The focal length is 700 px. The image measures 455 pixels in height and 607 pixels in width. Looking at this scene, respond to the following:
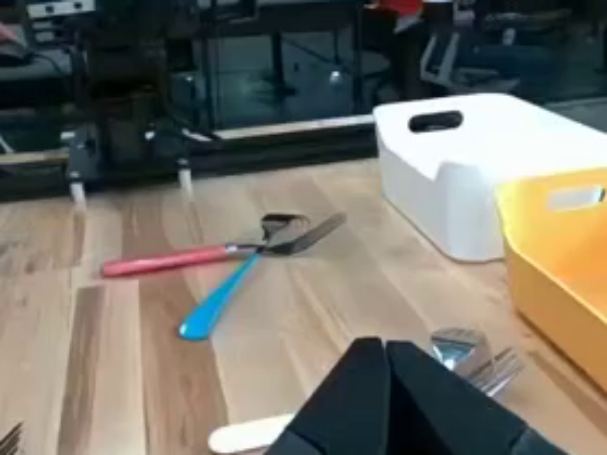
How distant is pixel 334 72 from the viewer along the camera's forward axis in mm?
3948

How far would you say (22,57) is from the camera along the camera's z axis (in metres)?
1.06

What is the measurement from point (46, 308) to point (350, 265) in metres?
0.22

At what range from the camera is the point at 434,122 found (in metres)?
0.67

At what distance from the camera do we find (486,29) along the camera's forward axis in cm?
243.6

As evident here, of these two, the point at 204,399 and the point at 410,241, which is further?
the point at 410,241

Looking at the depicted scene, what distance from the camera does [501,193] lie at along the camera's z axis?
439mm

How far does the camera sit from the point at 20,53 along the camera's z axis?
3.449 ft

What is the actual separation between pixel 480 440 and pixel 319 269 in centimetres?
46.3

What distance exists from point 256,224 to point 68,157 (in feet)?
0.84

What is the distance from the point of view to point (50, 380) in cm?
41.4

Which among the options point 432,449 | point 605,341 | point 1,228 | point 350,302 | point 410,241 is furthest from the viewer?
point 1,228

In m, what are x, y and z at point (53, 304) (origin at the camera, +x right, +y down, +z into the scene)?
(-0.177, 0.055, 0.504)

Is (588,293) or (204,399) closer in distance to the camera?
(204,399)

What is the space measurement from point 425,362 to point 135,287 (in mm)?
452

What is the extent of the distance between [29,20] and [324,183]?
312 mm

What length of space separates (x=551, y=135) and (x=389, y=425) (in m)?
0.57

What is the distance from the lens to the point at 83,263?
22.21 inches

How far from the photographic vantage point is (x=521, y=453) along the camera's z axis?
0.221ft

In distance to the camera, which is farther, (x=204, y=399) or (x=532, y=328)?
(x=532, y=328)

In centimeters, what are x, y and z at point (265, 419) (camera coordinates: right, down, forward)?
(-2.0, 10.1, 37.0)

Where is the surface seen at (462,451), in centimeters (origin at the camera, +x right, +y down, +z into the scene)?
(1.6, 2.2, 6.8)

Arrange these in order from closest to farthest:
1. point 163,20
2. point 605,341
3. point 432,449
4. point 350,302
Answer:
point 432,449 < point 605,341 < point 350,302 < point 163,20
